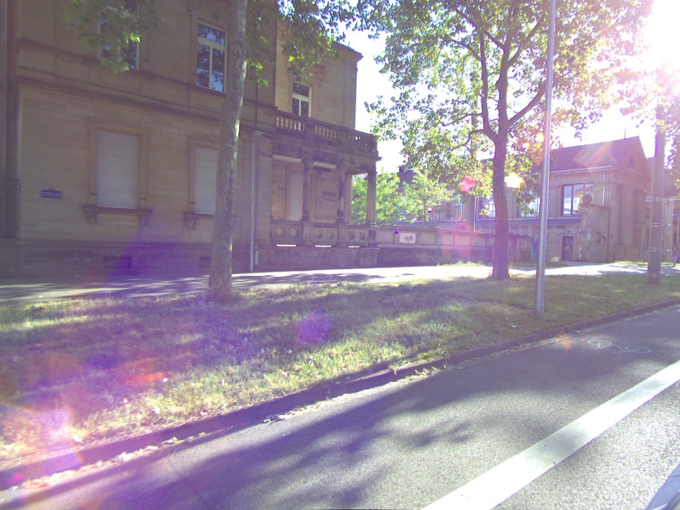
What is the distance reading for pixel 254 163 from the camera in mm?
14446

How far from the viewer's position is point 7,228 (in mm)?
14050

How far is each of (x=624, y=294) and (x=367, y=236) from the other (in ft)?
31.2

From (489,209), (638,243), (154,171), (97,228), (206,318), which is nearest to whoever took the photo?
(206,318)

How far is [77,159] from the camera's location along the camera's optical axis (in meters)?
11.4

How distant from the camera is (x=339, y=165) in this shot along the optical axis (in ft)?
55.6

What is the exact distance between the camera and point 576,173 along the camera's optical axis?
37.3 metres

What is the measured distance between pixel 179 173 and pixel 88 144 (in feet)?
7.86

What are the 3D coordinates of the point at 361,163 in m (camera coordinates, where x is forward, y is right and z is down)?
(17.51, 0.89, -3.65)

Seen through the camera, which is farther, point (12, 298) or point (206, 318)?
point (12, 298)

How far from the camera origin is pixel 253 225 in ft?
47.4

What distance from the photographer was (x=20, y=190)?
1078 centimetres

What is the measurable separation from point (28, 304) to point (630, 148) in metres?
42.5

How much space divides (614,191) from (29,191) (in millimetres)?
39507

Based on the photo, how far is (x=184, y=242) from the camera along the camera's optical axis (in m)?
13.1

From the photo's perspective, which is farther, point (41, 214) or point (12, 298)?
point (41, 214)

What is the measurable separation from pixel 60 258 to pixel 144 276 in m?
2.08

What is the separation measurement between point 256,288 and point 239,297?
1.54 metres

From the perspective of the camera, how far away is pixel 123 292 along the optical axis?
8790 millimetres

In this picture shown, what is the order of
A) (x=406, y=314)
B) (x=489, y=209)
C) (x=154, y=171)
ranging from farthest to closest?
(x=489, y=209), (x=154, y=171), (x=406, y=314)

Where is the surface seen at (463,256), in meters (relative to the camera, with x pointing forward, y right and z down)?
(22.35, 6.63, 0.10)

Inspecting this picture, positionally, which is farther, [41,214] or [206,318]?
[41,214]

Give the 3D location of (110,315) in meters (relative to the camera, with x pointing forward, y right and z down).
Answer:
(6.52, -3.45, 0.87)
